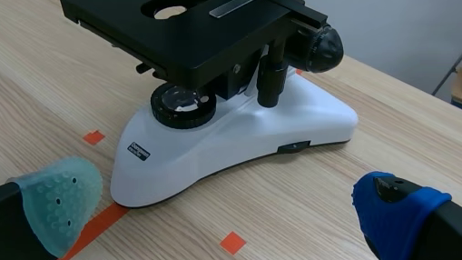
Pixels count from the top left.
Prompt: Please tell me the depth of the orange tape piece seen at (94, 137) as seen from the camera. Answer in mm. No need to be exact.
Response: 425 millimetres.

